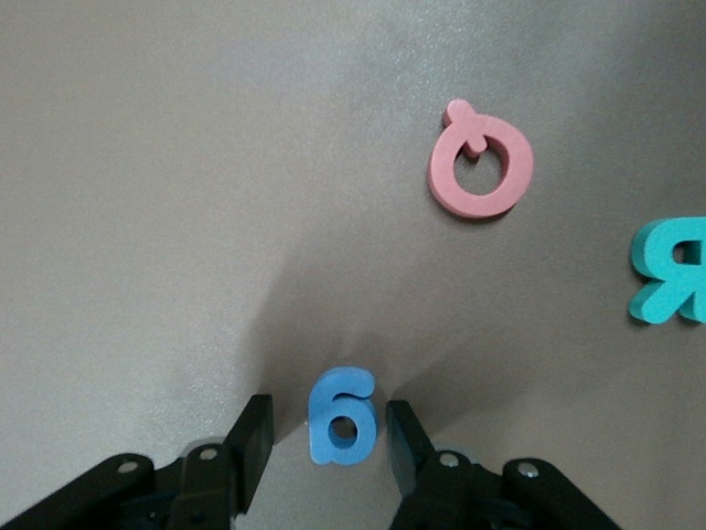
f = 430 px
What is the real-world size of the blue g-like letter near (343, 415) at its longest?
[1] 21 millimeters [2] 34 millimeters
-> [2] 34 millimeters
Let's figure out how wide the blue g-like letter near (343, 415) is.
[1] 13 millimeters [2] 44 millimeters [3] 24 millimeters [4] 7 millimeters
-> [3] 24 millimeters
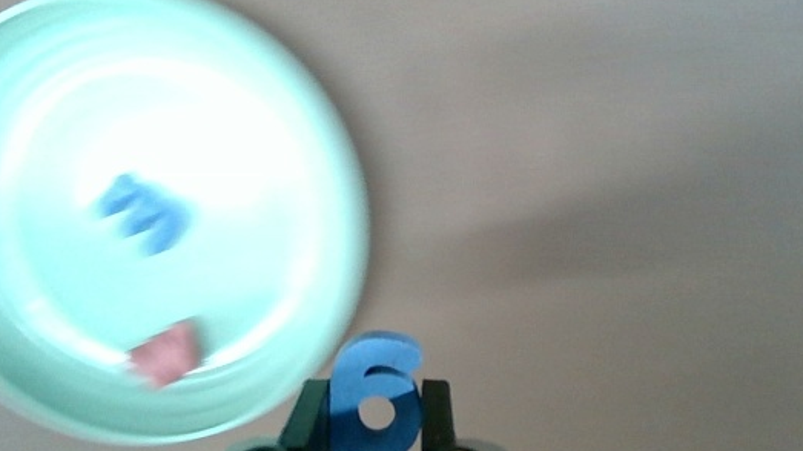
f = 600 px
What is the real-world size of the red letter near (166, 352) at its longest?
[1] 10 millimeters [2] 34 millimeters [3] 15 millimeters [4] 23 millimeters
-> [2] 34 millimeters
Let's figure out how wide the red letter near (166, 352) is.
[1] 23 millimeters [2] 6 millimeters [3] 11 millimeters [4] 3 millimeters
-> [1] 23 millimeters
